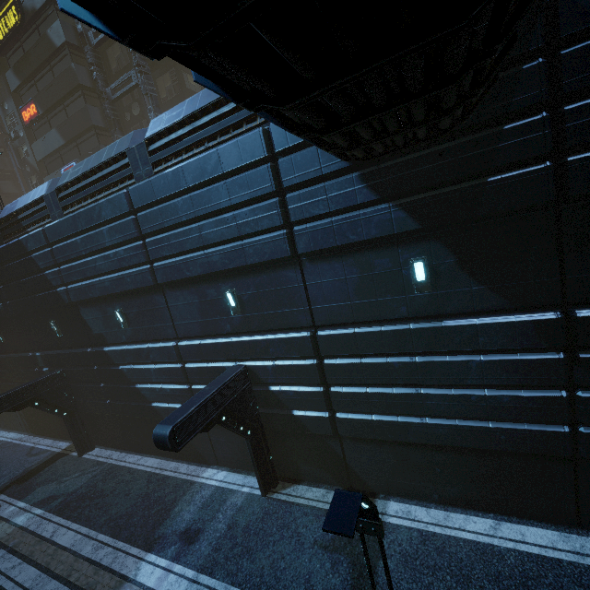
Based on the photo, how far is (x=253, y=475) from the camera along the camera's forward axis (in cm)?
1198

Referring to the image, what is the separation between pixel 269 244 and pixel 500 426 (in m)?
7.80

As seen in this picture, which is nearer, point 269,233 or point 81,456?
point 269,233

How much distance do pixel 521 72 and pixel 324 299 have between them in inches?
252

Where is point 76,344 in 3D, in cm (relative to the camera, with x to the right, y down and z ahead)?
(-1115, 252, 1509)

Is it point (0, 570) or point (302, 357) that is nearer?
point (302, 357)

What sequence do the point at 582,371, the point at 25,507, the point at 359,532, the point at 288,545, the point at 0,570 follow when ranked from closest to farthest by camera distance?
the point at 359,532 < the point at 582,371 < the point at 288,545 < the point at 0,570 < the point at 25,507

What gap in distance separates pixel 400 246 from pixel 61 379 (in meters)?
18.2

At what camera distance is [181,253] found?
34.1 feet

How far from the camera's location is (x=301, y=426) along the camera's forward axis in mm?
10133

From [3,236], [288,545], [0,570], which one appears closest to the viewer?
[288,545]

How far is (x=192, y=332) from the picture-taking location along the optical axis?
11.4 m

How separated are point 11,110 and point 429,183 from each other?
1641 inches

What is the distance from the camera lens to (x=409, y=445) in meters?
8.89

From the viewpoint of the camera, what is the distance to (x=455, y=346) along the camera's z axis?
742 cm

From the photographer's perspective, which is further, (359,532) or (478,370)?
(478,370)

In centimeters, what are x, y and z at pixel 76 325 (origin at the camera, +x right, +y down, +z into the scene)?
(-1083, 153, 1465)

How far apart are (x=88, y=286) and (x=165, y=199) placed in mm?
6215

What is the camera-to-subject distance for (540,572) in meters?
6.90

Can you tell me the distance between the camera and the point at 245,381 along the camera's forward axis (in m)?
10.3

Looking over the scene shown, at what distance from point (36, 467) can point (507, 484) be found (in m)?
22.0

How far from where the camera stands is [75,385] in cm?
1584

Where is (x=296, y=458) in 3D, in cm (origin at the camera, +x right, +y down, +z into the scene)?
(5, 605, 1091)
